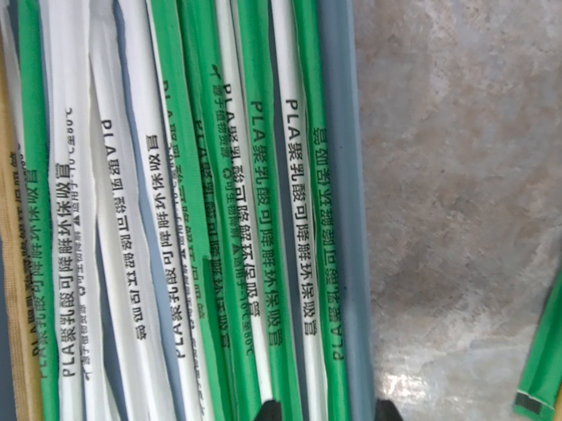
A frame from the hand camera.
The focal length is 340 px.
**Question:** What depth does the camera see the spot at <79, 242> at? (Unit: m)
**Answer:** 0.167 meters

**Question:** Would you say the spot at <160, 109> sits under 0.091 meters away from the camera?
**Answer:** nope

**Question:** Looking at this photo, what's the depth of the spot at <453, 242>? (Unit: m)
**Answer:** 0.130 meters

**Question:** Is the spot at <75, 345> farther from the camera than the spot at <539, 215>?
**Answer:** yep

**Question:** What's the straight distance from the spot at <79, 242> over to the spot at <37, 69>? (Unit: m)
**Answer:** 0.070 meters

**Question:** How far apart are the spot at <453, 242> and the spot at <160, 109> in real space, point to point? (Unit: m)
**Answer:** 0.131 meters

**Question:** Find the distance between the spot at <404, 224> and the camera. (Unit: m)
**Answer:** 0.136 meters

